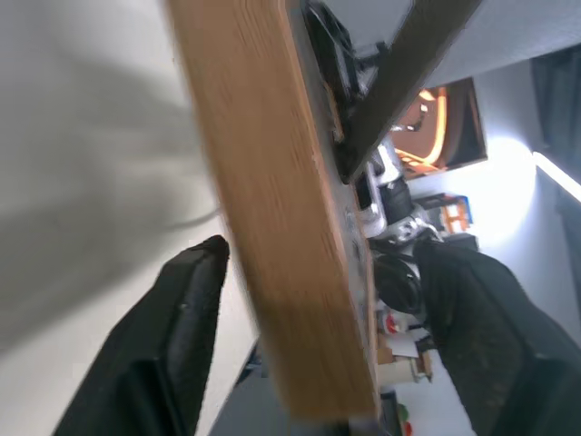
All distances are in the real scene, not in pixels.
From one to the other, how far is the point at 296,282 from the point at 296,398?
0.029 metres

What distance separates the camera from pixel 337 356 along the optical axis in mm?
83

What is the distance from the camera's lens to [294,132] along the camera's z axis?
0.251 ft

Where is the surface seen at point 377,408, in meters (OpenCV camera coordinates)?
(0.021, 0.045, 0.083)

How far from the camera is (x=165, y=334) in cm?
6.2

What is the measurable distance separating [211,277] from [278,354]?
2.4 centimetres

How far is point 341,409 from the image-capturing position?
84 mm

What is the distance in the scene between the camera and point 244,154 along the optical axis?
0.078 meters

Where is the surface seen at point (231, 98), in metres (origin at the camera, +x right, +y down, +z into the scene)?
(-0.012, -0.026, 0.076)

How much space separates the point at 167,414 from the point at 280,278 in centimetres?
3.4

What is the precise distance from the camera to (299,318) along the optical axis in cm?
8.1

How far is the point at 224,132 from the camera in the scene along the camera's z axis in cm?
7.7

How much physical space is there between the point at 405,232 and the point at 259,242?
0.288 m

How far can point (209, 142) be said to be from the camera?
0.255ft

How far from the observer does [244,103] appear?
7.6cm

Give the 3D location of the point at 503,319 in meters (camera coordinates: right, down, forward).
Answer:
(0.038, 0.018, 0.062)

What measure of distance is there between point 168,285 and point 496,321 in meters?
0.063
